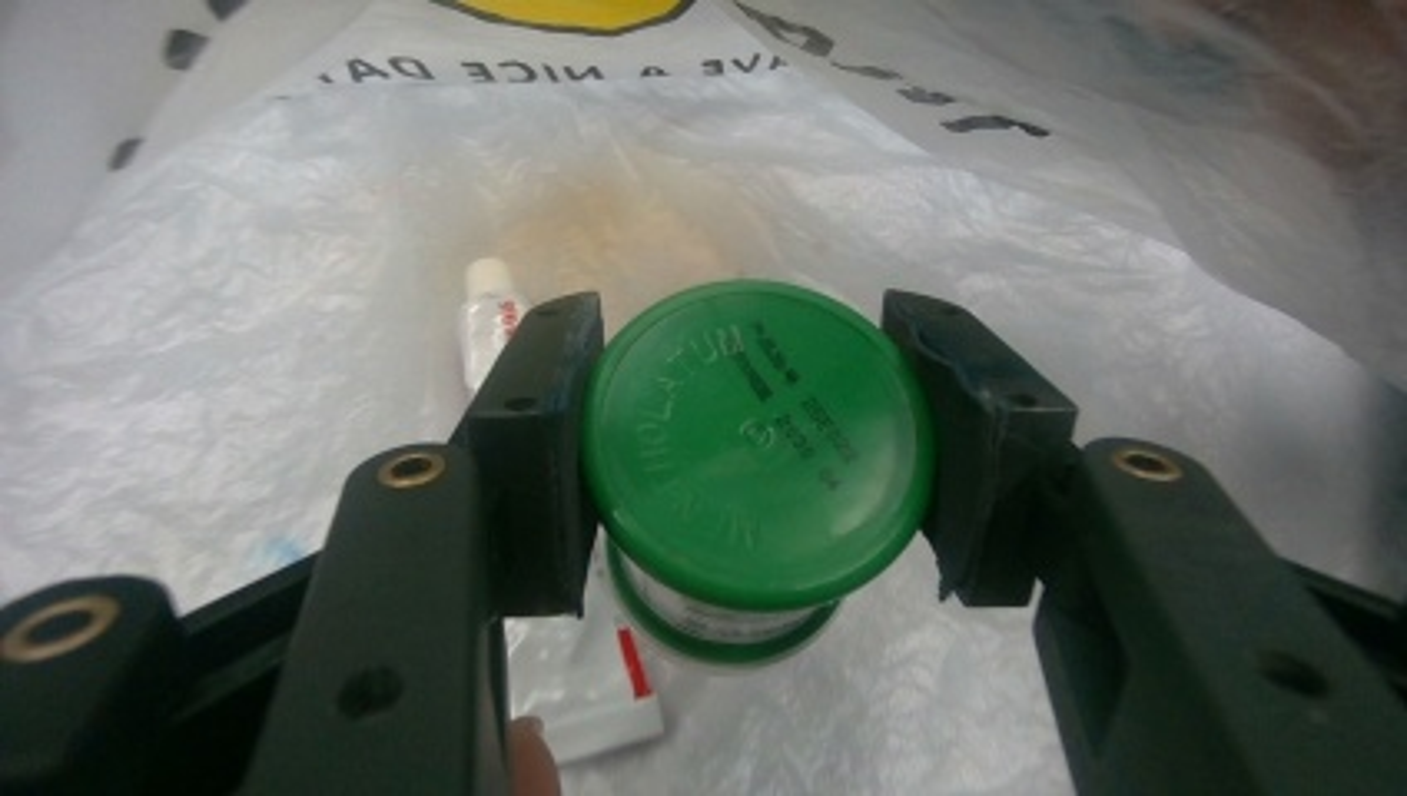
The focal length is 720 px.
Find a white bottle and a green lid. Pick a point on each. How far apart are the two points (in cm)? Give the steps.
White bottle: at (496, 306), depth ~ 19.1 cm
Green lid: at (758, 439), depth ~ 7.2 cm
Gap across the image ~ 6.7 cm
Depth gap = 19.1 - 7.2 = 11.9 cm
Straight-line distance = sqrt(gap across the image**2 + depth gap**2) = sqrt(6.7**2 + 11.9**2) = 13.7 cm
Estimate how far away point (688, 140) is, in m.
0.270
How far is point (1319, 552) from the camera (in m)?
0.186
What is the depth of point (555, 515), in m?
0.073
